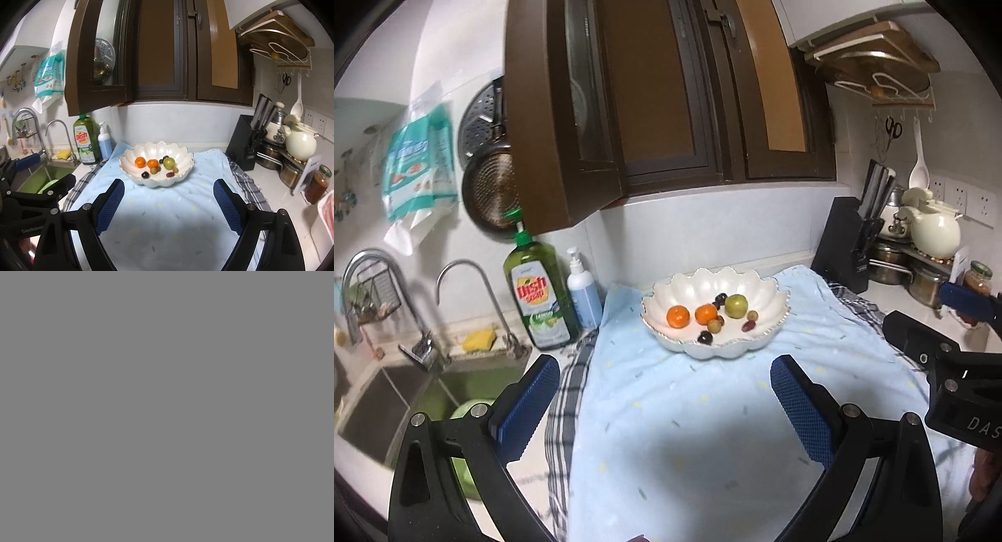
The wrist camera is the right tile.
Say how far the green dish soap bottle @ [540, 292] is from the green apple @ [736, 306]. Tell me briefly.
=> That's roughly 37.7 cm.
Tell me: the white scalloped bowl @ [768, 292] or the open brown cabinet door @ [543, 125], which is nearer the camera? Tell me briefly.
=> The closer one is the open brown cabinet door.
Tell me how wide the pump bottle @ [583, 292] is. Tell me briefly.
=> Best guess: 5.7 cm.
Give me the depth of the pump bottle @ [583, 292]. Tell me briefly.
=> Close to 50.6 cm.
